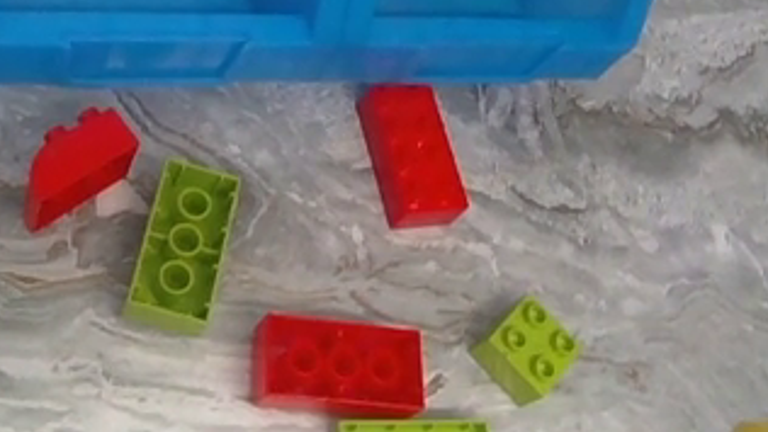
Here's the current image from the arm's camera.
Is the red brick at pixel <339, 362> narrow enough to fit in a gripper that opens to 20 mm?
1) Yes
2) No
2
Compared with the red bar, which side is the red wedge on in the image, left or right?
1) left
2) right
1
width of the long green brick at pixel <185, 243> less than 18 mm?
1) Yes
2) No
2
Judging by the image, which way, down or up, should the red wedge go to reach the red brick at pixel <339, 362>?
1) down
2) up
1
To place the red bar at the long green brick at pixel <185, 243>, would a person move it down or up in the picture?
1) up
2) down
2
